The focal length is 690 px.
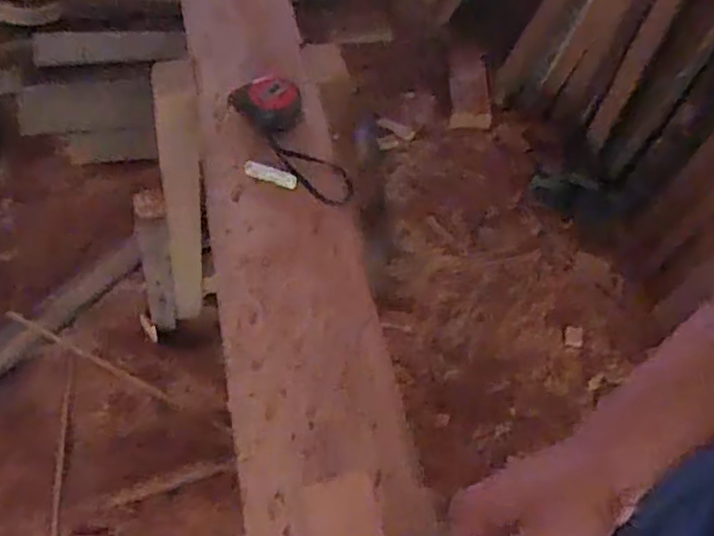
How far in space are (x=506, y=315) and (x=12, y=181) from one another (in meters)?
1.259

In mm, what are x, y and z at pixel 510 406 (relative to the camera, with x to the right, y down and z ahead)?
(306, 275, 1428)

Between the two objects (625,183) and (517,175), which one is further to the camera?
(517,175)

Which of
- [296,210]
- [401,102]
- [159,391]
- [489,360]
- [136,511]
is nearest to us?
[296,210]

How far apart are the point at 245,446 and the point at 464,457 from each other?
839 millimetres

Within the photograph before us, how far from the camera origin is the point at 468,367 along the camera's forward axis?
1.485 m

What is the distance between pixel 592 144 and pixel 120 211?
129.2 cm

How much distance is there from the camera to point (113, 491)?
1.219 m

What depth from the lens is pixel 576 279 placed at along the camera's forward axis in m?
1.563

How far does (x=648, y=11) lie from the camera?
4.814ft

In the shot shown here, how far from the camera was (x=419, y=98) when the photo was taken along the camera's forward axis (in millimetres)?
1894

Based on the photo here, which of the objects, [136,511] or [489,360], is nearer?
[136,511]

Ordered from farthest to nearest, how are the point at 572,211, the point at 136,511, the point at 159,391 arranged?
the point at 572,211 → the point at 159,391 → the point at 136,511

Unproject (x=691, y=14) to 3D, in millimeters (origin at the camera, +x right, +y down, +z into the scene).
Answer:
(654, -499, 1352)

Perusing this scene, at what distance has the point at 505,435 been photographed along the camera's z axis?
1385mm

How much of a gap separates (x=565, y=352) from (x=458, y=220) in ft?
1.328

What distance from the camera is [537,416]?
4.620 ft

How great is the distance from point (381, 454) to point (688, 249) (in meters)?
1.153

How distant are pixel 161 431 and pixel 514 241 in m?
0.901

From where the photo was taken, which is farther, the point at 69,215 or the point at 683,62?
the point at 69,215

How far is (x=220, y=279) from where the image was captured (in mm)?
657

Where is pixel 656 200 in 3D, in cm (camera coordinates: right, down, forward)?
(67.7, -15.7, 159.6)

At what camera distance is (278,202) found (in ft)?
2.309
